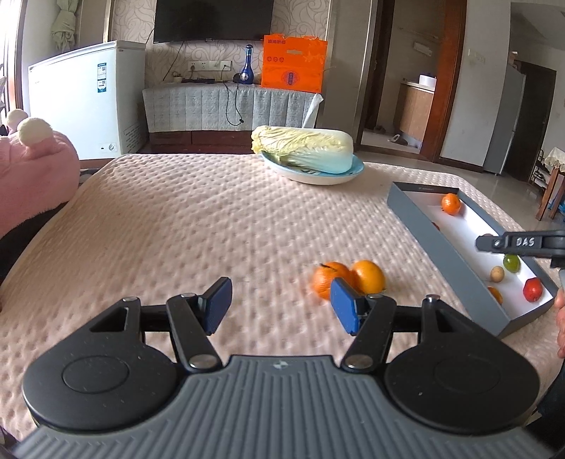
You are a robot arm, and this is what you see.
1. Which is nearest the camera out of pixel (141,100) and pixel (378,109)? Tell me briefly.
Pixel (141,100), I think.
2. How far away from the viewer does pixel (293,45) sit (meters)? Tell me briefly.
The depth is 1.39 metres.
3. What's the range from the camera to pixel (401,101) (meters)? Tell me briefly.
Roughly 3.05 metres.
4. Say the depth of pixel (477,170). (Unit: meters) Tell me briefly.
It's about 2.55 metres away.
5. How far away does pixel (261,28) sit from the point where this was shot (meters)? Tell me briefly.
1.60 metres, roughly.
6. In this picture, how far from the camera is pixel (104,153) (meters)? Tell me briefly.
Around 1.44 metres.
